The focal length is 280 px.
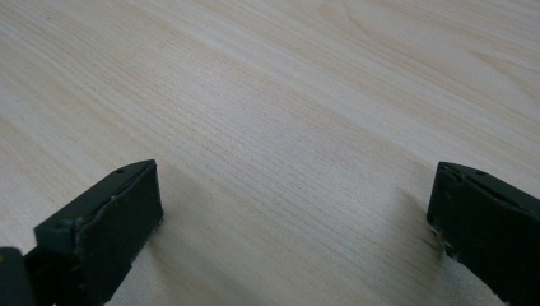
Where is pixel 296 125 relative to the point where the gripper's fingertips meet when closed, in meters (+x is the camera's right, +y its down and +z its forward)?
(0.002, -0.018, 0.004)

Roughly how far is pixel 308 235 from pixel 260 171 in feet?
0.097

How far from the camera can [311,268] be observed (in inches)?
3.63

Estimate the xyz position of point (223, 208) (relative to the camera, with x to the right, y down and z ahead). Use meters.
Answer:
(-0.017, 0.020, 0.101)

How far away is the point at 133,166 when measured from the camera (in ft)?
0.255

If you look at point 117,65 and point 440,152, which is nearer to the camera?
point 440,152

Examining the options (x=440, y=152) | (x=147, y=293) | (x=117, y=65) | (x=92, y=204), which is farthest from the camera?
(x=117, y=65)

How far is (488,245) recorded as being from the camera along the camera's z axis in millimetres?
65

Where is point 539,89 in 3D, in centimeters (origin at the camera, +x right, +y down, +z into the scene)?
(12.2, -2.8, 12.5)

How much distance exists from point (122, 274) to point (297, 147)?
0.237 feet

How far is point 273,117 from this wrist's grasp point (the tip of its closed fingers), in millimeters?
23

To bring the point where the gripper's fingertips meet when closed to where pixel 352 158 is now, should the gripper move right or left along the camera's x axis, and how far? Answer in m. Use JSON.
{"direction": "right", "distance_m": 0.024}

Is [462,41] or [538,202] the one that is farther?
[462,41]

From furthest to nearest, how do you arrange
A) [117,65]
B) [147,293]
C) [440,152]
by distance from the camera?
[117,65] > [440,152] > [147,293]

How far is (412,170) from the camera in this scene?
10.7cm

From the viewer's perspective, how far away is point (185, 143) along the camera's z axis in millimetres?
113

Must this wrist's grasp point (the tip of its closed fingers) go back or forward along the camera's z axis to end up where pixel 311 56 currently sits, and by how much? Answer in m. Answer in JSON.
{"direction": "forward", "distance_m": 0.021}

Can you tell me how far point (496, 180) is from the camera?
0.070 m

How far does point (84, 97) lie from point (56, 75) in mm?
21

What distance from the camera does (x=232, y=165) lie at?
10.8 centimetres

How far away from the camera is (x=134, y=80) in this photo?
127mm

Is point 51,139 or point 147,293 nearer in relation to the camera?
point 147,293

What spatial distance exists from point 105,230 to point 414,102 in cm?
12.3

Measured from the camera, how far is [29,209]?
101mm

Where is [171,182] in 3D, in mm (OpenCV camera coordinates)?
(-37, 12, 105)

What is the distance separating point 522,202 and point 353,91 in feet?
0.251

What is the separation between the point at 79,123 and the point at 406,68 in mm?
149
